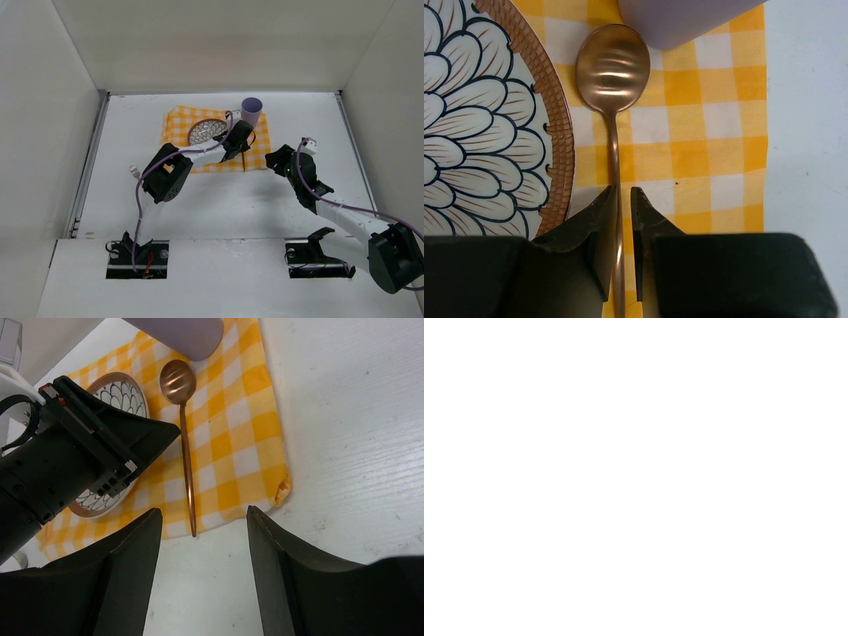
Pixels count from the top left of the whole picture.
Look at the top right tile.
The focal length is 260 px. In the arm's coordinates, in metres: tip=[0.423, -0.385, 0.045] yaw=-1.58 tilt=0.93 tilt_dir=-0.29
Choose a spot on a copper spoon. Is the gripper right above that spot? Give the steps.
Copper spoon: at (614, 132)
Going straight down, the gripper lands at: (619, 187)
Gap right in the image ≈ -0.003 m
Gap up in the image ≈ 0.035 m
Image right, in the arm's axes = (cos(yaw), sin(yaw)) = (cos(-1.58), sin(-1.58)) = (-0.009, -1.000)
Image up, in the arm's axes = (-sin(yaw), cos(yaw)) = (1.000, -0.009)
Move = gap right × image right + gap up × image up = -0.003 × (-0.009, -1.000) + 0.035 × (1.000, -0.009) = (0.035, 0.003) m
New position = tip + move = (0.423, -0.385) + (0.035, 0.003) = (0.458, -0.382) m
Distance to move = √(0.035² + 0.003²) = 0.035 m
Lined up (within 0.02 m)? 0.035 ≥ 0.02, so no
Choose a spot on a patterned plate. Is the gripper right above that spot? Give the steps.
Patterned plate: at (483, 119)
Going straight down, the gripper lands at: (619, 187)
Gap right in the image ≈ -0.075 m
Gap up in the image ≈ 0.040 m
Image right, in the arm's axes = (cos(yaw), sin(yaw)) = (cos(-1.58), sin(-1.58)) = (-0.009, -1.000)
Image up, in the arm's axes = (-sin(yaw), cos(yaw)) = (1.000, -0.009)
Move = gap right × image right + gap up × image up = -0.075 × (-0.009, -1.000) + 0.040 × (1.000, -0.009) = (0.041, 0.075) m
New position = tip + move = (0.423, -0.385) + (0.041, 0.075) = (0.464, -0.310) m
Distance to move = √(0.041² + 0.075²) = 0.085 m
Lined up (within 0.02 m)? 0.085 ≥ 0.02, so no
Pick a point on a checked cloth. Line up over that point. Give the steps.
Checked cloth: at (715, 132)
Going straight down, the gripper lands at: (619, 187)
Gap right in the image ≈ 0.070 m
Gap up in the image ≈ 0.038 m
Image right, in the arm's axes = (cos(yaw), sin(yaw)) = (cos(-1.58), sin(-1.58)) = (-0.009, -1.000)
Image up, in the arm's axes = (-sin(yaw), cos(yaw)) = (1.000, -0.009)
Move = gap right × image right + gap up × image up = 0.070 × (-0.009, -1.000) + 0.038 × (1.000, -0.009) = (0.037, -0.070) m
New position = tip + move = (0.423, -0.385) + (0.037, -0.070) = (0.460, -0.455) m
Distance to move = √(0.037² + (-0.070)²) = 0.079 m
Already lined up (within 0.02 m)? 0.079 ≥ 0.02, so no
